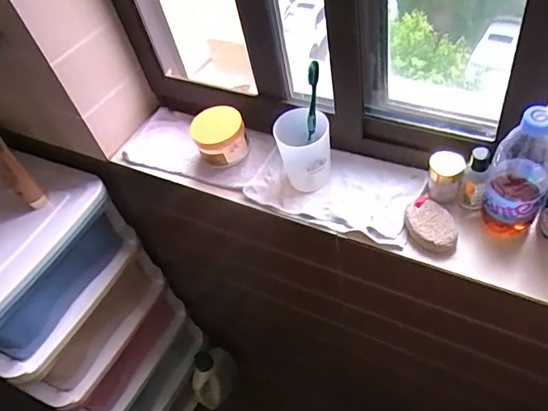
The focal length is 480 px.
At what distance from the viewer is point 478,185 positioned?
0.631 m

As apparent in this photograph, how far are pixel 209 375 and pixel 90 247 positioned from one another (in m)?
0.600

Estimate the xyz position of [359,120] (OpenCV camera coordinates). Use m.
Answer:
(0.133, -0.131, 0.735)

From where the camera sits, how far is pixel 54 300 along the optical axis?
886 millimetres

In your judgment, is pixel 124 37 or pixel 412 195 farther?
pixel 124 37

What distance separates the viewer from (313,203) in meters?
0.722

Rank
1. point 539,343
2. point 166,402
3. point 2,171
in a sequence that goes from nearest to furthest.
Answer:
1. point 539,343
2. point 2,171
3. point 166,402

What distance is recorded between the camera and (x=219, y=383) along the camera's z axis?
1401 millimetres

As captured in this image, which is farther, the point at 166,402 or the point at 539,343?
the point at 166,402

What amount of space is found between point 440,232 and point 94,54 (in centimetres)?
59.9

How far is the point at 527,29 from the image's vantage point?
50.4 cm

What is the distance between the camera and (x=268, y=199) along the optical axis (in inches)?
29.31

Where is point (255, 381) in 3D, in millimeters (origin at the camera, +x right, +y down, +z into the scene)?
(-54, 531, 1456)

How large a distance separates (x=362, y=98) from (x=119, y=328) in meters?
0.712

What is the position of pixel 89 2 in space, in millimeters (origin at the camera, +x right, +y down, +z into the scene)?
(-283, -313, 770)

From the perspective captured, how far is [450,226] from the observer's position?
632mm

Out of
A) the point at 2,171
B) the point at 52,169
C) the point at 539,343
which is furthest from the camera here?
the point at 52,169

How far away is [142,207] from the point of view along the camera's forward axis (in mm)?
1011

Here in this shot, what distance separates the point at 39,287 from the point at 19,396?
618 mm

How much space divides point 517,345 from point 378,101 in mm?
428

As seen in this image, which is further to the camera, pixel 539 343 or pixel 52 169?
pixel 52 169

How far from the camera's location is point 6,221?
0.906m

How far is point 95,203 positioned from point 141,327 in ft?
1.121
